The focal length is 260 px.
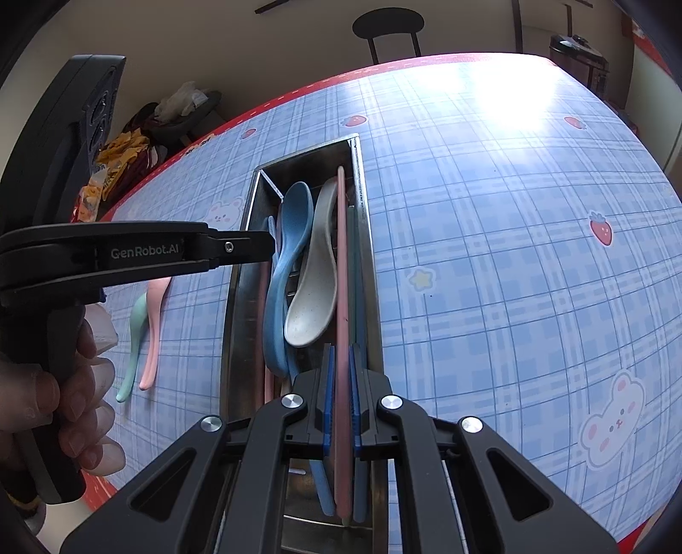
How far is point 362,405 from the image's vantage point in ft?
0.26

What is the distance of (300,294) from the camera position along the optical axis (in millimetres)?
166

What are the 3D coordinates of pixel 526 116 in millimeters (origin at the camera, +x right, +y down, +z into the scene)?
(202, -180, 185)

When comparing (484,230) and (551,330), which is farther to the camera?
(484,230)

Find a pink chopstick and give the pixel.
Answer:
(341, 255)

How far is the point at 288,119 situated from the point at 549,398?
0.41 metres

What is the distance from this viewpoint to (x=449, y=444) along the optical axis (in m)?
0.06

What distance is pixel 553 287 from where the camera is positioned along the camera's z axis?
12.8 cm

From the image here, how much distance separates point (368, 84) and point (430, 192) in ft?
0.78

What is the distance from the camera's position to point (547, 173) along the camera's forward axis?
156 mm

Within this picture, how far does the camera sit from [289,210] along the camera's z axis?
7.44 inches

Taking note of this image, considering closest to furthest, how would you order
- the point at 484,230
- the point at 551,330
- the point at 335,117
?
the point at 551,330
the point at 484,230
the point at 335,117

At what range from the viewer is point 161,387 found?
0.20 metres

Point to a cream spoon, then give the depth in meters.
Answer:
[313, 294], 0.162 meters

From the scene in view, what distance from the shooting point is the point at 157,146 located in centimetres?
71.0

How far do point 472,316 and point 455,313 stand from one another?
11 mm

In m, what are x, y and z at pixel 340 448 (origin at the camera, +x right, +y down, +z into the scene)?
(0.001, 0.081, 0.110)

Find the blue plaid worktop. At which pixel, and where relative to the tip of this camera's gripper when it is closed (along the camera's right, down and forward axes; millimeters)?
[511,213], offset (124, -88, 28)

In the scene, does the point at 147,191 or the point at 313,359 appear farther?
the point at 147,191

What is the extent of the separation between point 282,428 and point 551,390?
0.486ft
